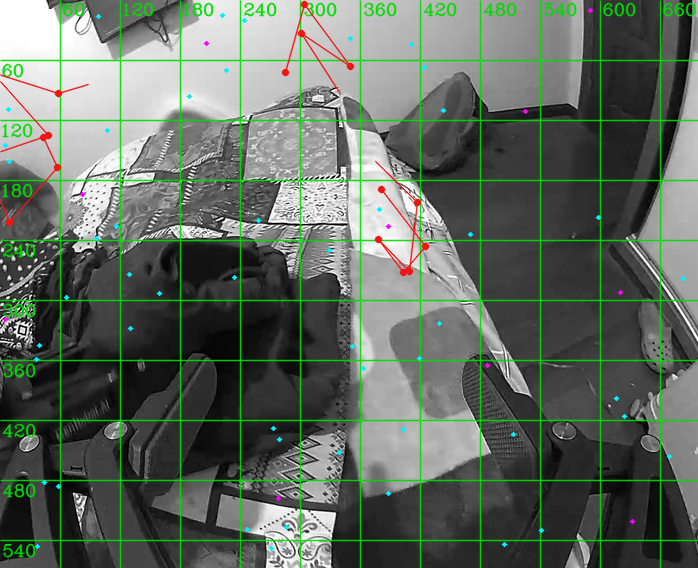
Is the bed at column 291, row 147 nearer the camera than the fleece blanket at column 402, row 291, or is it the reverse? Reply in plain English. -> That would be the fleece blanket.
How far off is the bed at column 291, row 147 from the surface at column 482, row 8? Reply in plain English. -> approx 131.5 cm
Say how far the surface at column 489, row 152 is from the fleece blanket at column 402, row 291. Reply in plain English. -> My estimate is 138.9 cm.
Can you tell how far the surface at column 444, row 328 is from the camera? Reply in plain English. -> Maybe 31.3 cm.
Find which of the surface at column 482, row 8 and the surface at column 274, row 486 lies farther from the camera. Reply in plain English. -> The surface at column 482, row 8, it's more distant.
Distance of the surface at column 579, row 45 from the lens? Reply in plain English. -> About 118.5 cm from the camera.
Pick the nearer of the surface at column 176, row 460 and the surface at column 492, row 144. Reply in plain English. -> Going with the surface at column 176, row 460.
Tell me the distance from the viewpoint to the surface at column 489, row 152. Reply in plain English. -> The surface at column 489, row 152 sits about 142.3 cm away.
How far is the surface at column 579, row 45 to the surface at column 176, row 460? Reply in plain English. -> It's about 218.4 cm.
